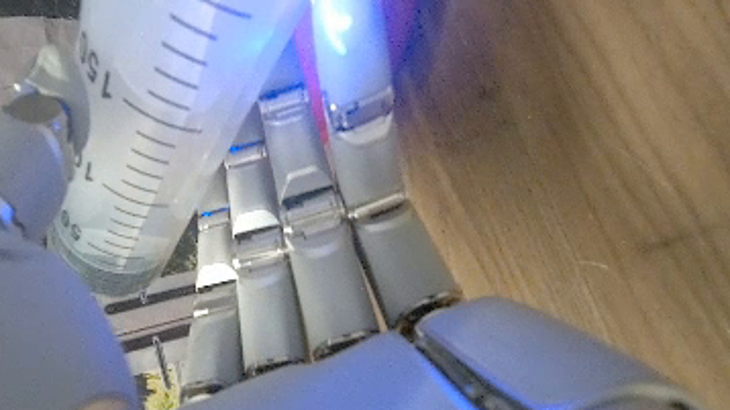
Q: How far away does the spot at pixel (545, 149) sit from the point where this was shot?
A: approx. 0.23 m
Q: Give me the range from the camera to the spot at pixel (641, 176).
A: approx. 0.20 m
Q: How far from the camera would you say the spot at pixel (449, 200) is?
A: approx. 0.27 m
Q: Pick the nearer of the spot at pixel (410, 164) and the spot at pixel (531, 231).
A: the spot at pixel (531, 231)
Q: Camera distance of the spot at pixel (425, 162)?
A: approx. 0.29 m
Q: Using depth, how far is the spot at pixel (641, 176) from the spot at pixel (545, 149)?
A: approx. 0.04 m
